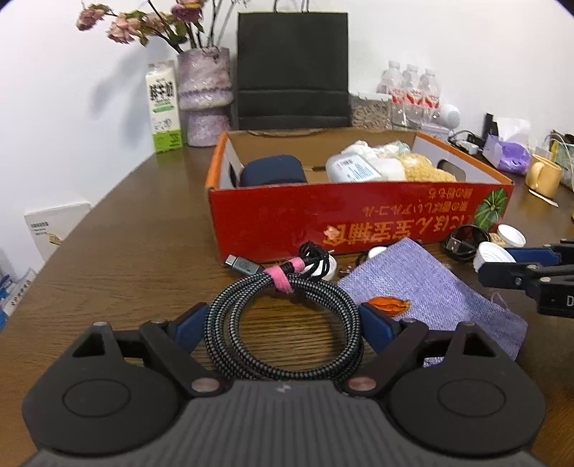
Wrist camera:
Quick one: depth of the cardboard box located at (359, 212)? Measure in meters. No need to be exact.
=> approximately 0.21 meters
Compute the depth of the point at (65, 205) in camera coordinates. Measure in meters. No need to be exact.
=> approximately 0.75 meters
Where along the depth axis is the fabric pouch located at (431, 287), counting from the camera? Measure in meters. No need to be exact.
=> approximately 0.19 meters
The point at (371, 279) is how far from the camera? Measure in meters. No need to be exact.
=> approximately 0.19 meters
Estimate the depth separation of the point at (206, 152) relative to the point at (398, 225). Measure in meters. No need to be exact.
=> approximately 0.33 meters
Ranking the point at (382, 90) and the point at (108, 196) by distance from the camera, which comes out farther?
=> the point at (382, 90)
